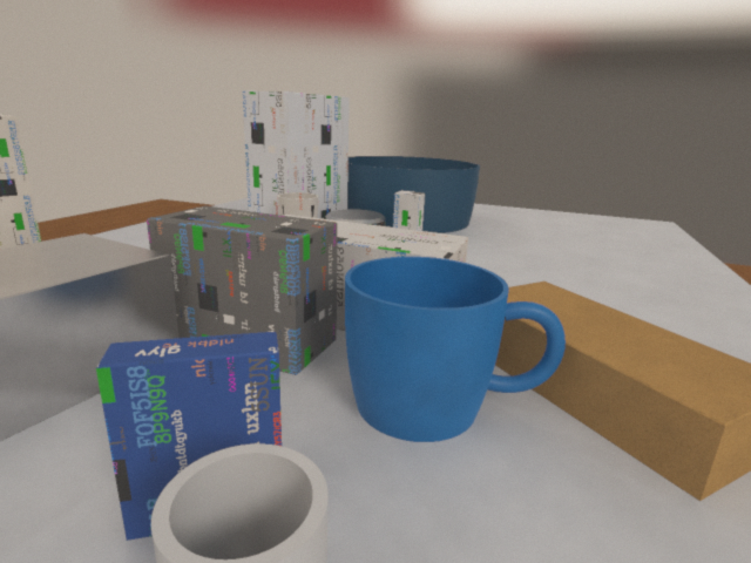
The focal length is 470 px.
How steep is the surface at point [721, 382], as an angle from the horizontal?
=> approximately 0 deg
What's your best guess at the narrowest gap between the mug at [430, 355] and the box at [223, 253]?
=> approximately 1.5 inches
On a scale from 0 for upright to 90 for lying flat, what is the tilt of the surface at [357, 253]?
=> approximately 0 deg
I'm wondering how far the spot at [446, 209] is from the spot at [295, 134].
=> approximately 9.9 inches
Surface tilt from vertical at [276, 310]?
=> approximately 0 deg
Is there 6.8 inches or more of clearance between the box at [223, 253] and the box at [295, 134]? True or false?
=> true
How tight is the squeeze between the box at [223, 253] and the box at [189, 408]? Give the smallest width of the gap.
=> approximately 3.9 inches
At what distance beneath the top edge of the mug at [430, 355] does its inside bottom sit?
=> approximately 3.0 inches
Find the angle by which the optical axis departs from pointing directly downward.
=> approximately 71 deg
